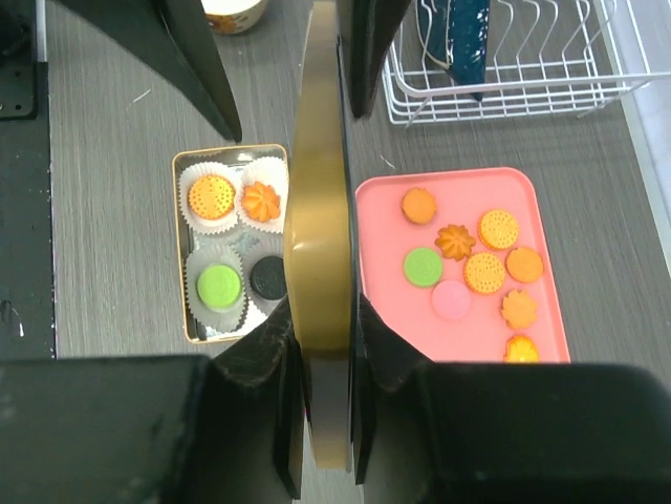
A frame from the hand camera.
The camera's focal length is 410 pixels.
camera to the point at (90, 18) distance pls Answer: 93 mm.
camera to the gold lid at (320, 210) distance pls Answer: 83 mm.
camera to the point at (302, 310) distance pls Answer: 90 mm.
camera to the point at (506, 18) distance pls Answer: 531 mm.
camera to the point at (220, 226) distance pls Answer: 436 mm.
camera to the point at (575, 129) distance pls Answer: 518 mm.
